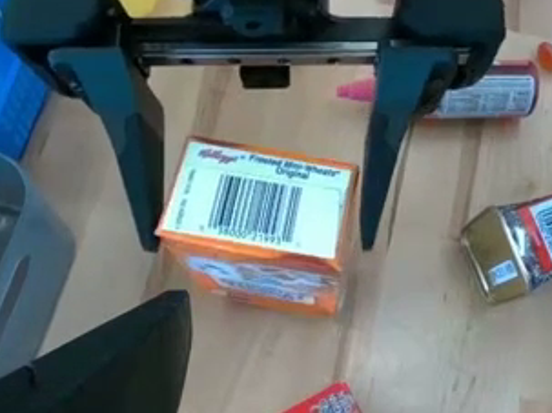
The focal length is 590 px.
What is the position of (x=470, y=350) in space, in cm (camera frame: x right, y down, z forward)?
(10.9, 8.1, 32.1)

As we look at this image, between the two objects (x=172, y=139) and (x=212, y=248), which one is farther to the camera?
(x=172, y=139)

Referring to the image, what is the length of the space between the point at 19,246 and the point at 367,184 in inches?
6.46

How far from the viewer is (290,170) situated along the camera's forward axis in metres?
0.210

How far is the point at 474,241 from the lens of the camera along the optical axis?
318 millimetres

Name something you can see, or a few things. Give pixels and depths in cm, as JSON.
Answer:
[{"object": "orange box", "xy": [255, 224], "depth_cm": 20.5}]

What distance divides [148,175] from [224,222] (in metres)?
0.043

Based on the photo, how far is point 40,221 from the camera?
0.964ft

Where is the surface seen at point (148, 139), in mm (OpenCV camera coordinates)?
(-49, -26, 236)

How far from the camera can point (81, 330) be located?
33.5cm

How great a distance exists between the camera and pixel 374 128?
22.0 centimetres

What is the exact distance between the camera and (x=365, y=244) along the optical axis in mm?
222

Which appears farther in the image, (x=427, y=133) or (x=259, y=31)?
(x=427, y=133)

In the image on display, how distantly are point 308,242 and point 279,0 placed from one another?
9.0 centimetres

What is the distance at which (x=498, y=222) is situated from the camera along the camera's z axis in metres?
0.281

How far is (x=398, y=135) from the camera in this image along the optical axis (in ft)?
0.722

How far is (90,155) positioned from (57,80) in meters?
0.137
